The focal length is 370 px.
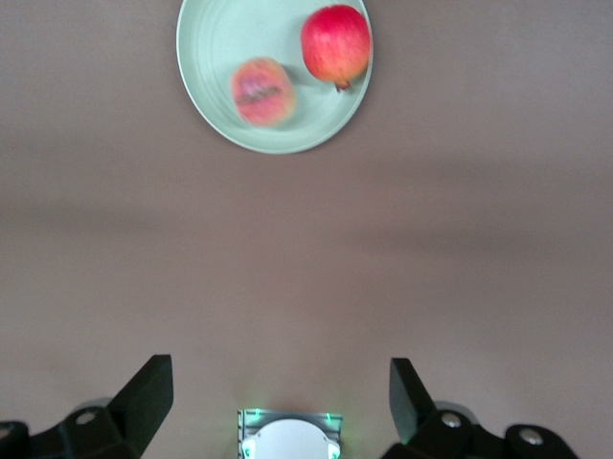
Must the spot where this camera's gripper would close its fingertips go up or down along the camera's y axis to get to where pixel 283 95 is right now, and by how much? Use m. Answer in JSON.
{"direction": "up", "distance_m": 0.209}

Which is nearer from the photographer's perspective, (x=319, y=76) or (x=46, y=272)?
(x=319, y=76)

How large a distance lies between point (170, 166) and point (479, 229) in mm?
447

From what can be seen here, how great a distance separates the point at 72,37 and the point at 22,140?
157 mm

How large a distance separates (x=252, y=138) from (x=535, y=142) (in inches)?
14.73

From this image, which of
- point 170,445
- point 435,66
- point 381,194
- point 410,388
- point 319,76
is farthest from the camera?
point 170,445

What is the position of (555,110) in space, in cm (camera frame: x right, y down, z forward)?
(31.6, -15.5, 47.2)

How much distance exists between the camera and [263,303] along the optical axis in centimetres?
59.3

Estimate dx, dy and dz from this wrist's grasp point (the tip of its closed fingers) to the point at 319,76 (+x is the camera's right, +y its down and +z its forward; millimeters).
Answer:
(22, -232, 248)

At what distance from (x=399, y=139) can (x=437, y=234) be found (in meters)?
0.154

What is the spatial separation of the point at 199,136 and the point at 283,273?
0.232 metres

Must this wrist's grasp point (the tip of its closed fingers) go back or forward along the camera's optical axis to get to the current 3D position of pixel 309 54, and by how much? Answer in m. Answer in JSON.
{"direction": "forward", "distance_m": 0.232}

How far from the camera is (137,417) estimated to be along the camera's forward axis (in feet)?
0.392

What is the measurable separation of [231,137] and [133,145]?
0.140 metres

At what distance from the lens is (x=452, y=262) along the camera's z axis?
0.561 m

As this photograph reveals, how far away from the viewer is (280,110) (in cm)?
41.3

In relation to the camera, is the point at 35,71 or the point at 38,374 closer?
the point at 35,71

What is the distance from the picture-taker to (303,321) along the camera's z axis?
606mm

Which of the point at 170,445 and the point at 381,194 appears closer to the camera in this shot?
the point at 381,194

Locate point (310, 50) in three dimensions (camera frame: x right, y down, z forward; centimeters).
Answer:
(0.2, -19.2, 39.2)

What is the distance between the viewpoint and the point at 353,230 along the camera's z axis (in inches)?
21.28

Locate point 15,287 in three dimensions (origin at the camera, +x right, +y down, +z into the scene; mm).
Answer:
(-467, 90, 584)

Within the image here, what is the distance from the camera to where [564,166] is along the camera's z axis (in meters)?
0.501

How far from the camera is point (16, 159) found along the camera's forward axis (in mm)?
502

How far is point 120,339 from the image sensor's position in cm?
62.4

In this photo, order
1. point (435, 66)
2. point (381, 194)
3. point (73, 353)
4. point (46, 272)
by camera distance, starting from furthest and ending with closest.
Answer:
point (73, 353)
point (46, 272)
point (381, 194)
point (435, 66)

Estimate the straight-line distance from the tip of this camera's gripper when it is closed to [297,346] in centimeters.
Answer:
48.4
